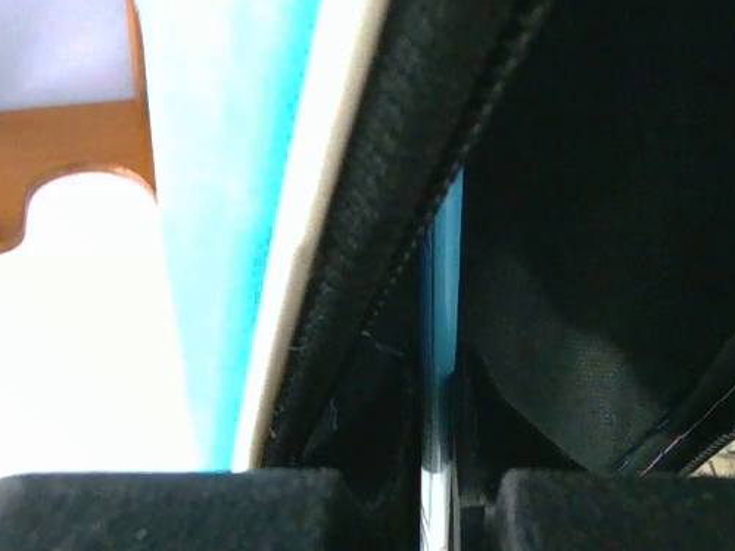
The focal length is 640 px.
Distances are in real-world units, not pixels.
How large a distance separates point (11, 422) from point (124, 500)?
745 mm

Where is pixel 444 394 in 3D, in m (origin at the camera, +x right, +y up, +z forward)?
(0.014, -0.021, 0.110)

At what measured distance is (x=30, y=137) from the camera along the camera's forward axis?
1.833 feet

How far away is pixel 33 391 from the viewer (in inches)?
26.69

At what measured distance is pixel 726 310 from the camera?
0.12 meters

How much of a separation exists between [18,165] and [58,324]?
7.12 inches

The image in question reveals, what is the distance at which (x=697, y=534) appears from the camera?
0.03 meters

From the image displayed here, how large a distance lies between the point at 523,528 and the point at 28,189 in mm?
565

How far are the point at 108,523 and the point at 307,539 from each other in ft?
0.03

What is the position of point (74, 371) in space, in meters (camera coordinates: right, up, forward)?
(-0.296, -0.099, 0.688)

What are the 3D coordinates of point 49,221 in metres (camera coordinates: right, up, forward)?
(-0.262, 0.044, 0.567)

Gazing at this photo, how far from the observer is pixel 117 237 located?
1.940ft

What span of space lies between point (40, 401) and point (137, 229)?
23.4 cm

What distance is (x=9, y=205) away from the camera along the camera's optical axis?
1.671 ft

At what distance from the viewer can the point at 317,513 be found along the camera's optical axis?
0.04m

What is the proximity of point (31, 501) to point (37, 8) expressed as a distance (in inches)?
23.44

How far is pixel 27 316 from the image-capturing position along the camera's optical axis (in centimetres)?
63.8

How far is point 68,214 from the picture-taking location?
0.57 m
